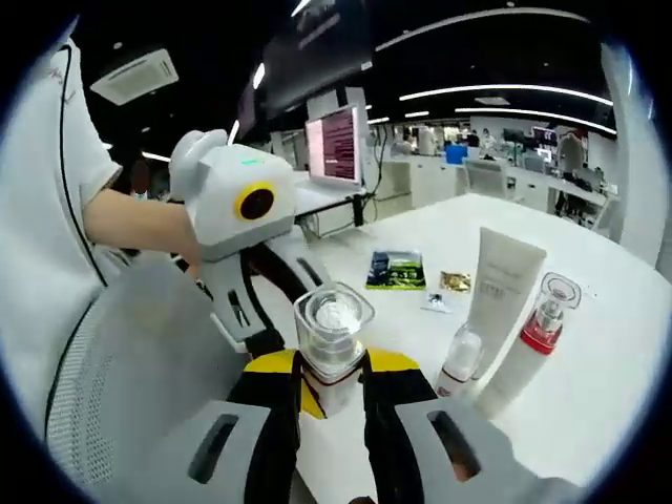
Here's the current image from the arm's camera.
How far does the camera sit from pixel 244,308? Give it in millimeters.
Pixel 244,308 sits about 134 mm away.
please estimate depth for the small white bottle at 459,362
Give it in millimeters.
Close to 140 mm.
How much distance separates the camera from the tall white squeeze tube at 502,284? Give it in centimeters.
I'd say 13.8 cm.
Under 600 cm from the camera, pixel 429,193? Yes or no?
Yes
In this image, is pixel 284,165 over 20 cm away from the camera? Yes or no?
No
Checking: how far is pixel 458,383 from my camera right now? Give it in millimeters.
Close to 142 mm.
